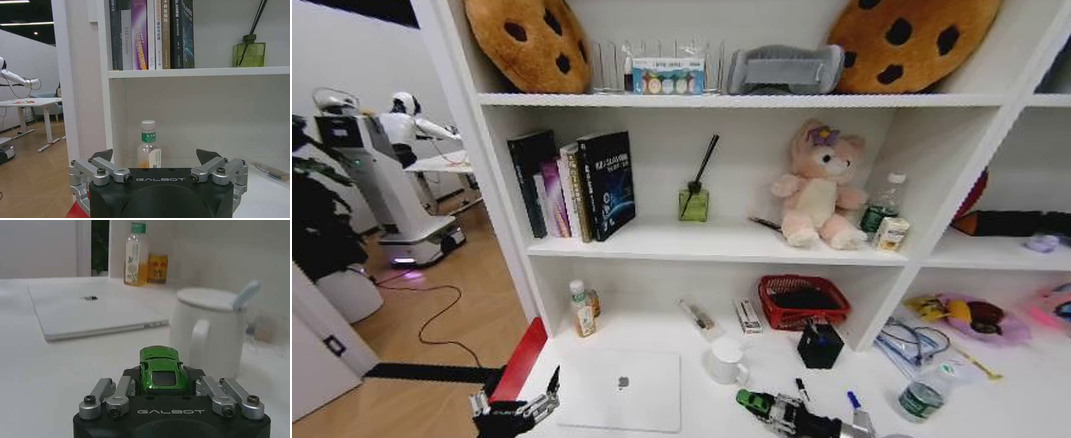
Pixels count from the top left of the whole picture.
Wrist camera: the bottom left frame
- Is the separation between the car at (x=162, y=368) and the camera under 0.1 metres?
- no
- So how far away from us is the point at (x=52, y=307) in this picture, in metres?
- 0.464 metres
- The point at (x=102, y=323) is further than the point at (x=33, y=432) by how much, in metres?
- 0.198 metres
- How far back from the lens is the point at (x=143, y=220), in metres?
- 0.653 metres
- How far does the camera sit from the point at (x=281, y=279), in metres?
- 0.531 metres
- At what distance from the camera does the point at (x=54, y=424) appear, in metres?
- 0.216 metres
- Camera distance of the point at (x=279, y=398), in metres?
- 0.271 metres
